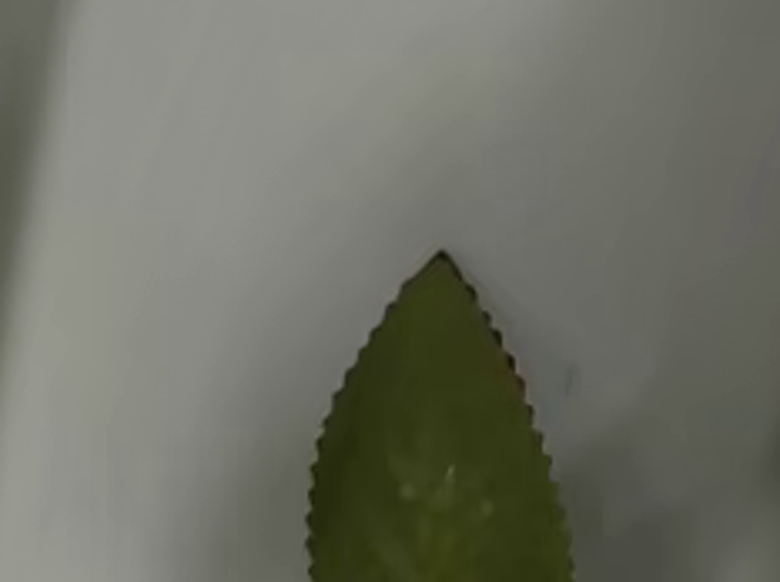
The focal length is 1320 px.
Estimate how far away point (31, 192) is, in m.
0.141
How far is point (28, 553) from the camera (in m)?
0.158
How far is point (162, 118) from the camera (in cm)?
13.9
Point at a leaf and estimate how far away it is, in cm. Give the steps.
Position in the image: (440, 550)
Endpoints: (310, 537), (550, 477)
Apparent size = sqrt((550 - 310)^2 + (537 - 477)^2) = 247 px
Real size: about 3.0 cm
Depth = focal length * real size / apparent size = 1320 * 3.0 / 247 = 16.0 cm
